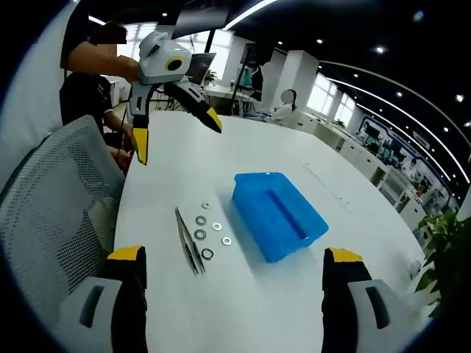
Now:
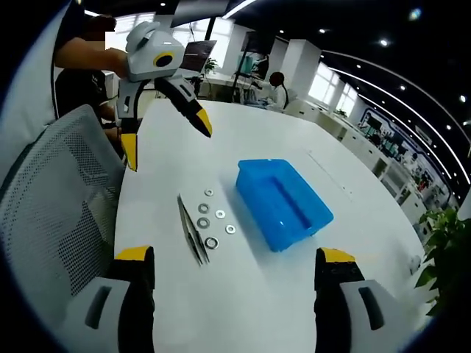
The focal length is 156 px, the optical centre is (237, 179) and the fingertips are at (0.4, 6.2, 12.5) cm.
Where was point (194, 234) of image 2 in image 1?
[191, 245]
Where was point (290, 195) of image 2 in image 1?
[286, 207]
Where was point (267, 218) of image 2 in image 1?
[263, 230]
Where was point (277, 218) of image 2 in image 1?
[273, 229]
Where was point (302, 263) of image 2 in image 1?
[298, 273]
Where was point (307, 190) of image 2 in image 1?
[303, 202]
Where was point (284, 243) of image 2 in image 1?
[279, 254]
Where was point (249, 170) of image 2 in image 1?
[246, 184]
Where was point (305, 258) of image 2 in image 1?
[300, 268]
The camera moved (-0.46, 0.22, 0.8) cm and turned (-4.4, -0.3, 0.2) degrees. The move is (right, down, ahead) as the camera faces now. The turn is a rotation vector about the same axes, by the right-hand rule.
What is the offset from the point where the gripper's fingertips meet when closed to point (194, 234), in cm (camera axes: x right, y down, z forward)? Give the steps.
Same point in image 1: (191, 245)
Lens distortion: small
Corrected for the turn = (191, 245) rotated by (4.4, 0.3, -0.2) degrees = (193, 231)
Parallax in y = 231 - 234 = -3 px, too small to triangulate
Estimated depth ≈ 20.7 cm
Right of the camera ≈ -6.1 cm
Down from the camera ≈ 7.8 cm
From the fingertips = (right, down, depth) - fingertips = (-6.1, 7.8, 20.7) - (0.4, 6.2, 12.5) = (-6.5, 1.6, 8.2) cm
Between the fingers? no
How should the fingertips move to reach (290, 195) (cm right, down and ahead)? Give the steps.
Same point in image 1: (286, 207)
Lens distortion: small
Corrected for the turn = (286, 207) rotated by (4.4, 0.3, -0.2) degrees = (286, 195)
Parallax in x = 286 - 290 = -4 px, too small to triangulate
Estimated depth ≈ 31.8 cm
Right of the camera ≈ 11.4 cm
Down from the camera ≈ 3.3 cm
From the fingertips = (right, down, depth) - fingertips = (11.4, 3.3, 31.8) - (0.4, 6.2, 12.5) = (11.0, -2.9, 19.3) cm
Between the fingers? no
